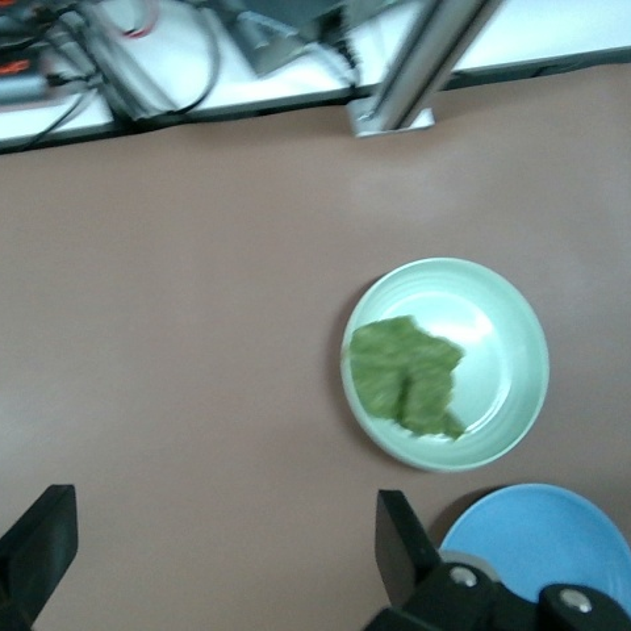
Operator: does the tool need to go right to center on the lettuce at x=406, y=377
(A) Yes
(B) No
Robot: A
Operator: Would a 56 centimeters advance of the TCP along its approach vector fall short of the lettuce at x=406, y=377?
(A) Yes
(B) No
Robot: B
